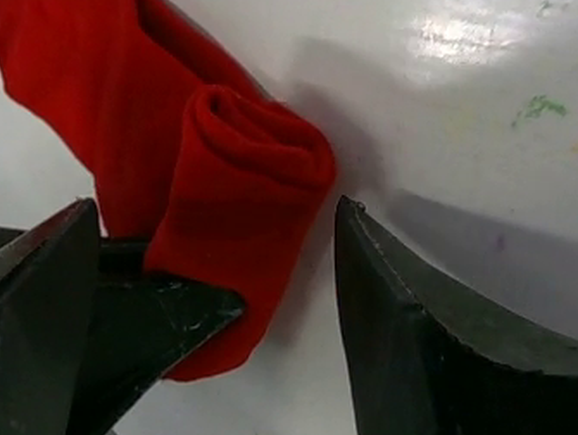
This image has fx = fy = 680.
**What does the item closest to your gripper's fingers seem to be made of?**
It seems to be made of soft fabric, perhaps something like fleece or felt.

**The point at (x=311, y=313) is how far from the point at (x=192, y=251)? In mm, please.**
41

**Can you tell me which is farther away, the point at (x=554, y=340) or the point at (x=192, y=251)?**
point at (x=192, y=251)

**Could you tell me how far apart the point at (x=554, y=340) and the spot seen at (x=242, y=183) really are? In mm, please.**
85

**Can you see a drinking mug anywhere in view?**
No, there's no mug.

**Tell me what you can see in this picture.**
Dark gripper fingers are around a folded piece of red fabric on a shiny white surface that has a few small coloured marks.

